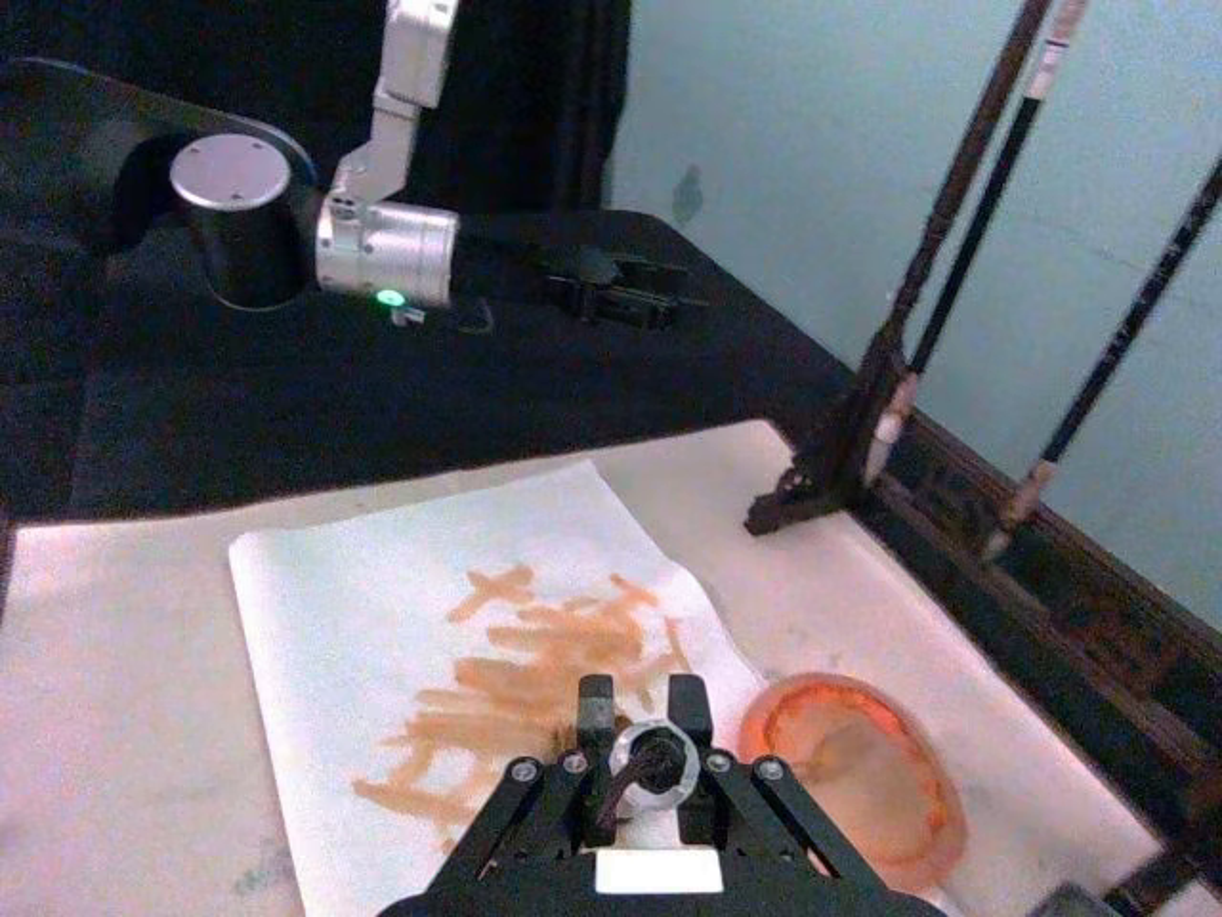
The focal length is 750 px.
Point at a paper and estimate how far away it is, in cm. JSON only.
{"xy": [422, 639], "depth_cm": 38.3}
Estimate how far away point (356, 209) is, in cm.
39.6
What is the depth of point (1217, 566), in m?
0.44
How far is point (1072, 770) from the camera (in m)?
0.37
